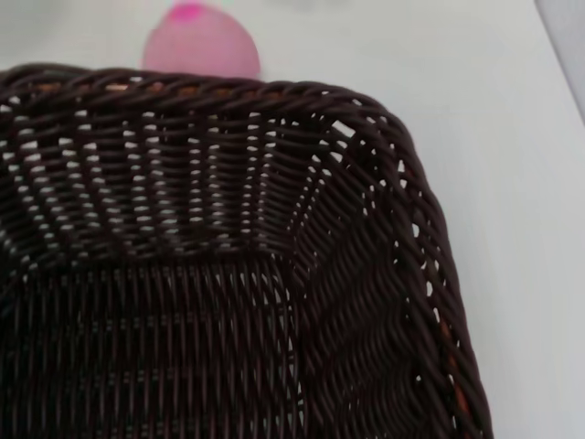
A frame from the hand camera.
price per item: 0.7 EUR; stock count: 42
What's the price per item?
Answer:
0.7 EUR
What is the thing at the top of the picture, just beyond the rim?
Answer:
A rounded pink object
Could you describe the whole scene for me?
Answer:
The camera looks down into a dark brown woven basket with a braided rim, and nothing is visible inside it. It rests on a plain white surface, which shows through the gaps in the weave. A rounded pink object with a brighter pink spot is partly hidden behind the far rim.
Which is at less depth: the surface at (554, 57) or the surface at (77, 385)? Format: JSON
Answer:
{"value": "surface at (77, 385)"}
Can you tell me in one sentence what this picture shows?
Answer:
A dark brown woven basket, empty in the part we can see, sits on a white surface with a rounded pink object just behind it.
Camera distance of the surface at (250, 337)? I need it in centimeters. Format: JSON
Answer:
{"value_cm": 30.1}
Tell me the distance between the camera and the basket at (275, 91). I need it in centimeters. Format: JSON
Answer:
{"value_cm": 23.7}
